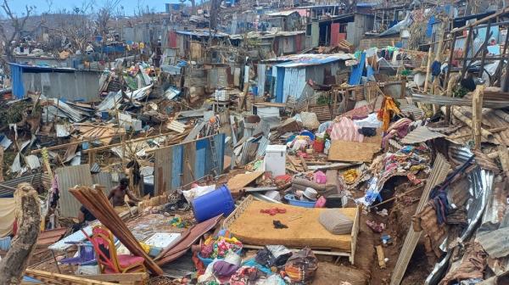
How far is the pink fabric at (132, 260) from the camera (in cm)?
624.6
